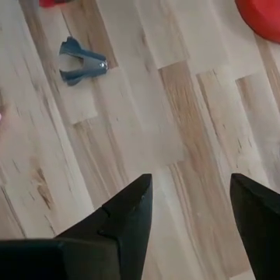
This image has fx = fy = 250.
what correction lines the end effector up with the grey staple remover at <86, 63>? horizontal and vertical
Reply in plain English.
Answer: Needs 11.0 centimeters to the left and 3.7 centimeters up to point at the grey staple remover at <86, 63>.
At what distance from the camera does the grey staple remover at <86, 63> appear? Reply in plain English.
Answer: 29.5 centimeters from the camera.
